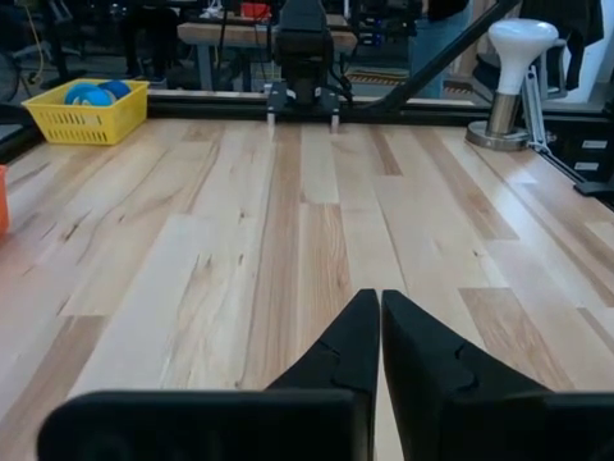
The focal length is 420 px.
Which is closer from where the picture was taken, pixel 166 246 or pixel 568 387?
pixel 568 387

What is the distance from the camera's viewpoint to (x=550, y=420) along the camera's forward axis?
34 mm

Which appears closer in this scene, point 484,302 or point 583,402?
point 583,402

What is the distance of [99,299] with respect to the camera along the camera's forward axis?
1.061ft

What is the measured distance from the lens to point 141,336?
29.1 centimetres

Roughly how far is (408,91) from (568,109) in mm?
340

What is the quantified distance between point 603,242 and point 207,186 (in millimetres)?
430

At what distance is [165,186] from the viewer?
48.9 centimetres

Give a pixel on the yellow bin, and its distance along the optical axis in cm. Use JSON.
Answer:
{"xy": [73, 121], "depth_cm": 57.1}

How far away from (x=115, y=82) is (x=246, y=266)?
0.45 meters

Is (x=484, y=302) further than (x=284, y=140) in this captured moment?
No

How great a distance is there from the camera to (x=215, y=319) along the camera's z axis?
304mm

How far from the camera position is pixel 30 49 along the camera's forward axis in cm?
388.7

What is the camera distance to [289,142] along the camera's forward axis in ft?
2.03

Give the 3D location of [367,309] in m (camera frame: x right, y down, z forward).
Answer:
(0.013, 0.017, 0.090)

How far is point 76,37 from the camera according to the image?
3.89 m

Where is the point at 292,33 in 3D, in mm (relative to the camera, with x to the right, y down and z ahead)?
(-21, -296, 628)

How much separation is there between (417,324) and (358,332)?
0.01 m
